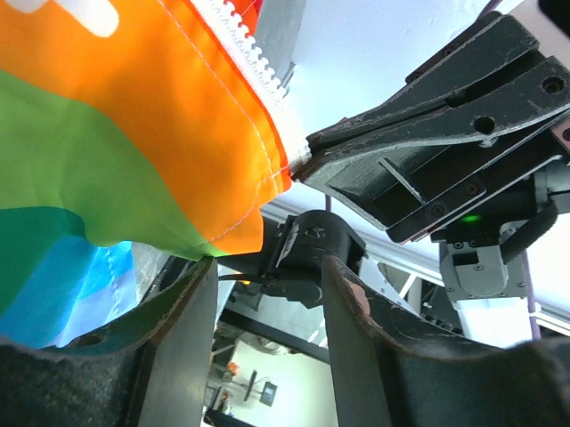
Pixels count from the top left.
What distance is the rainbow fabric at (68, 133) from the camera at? Approximately 3.9 in.
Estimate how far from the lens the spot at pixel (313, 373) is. Approximately 149.7 in.
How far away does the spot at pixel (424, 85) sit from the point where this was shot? Approximately 6.5 in.
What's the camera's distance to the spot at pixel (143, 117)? Approximately 4.1 in.
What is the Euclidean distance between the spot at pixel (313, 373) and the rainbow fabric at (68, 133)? Approximately 159.4 in.
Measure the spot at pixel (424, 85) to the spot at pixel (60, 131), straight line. Approximately 5.5 in.
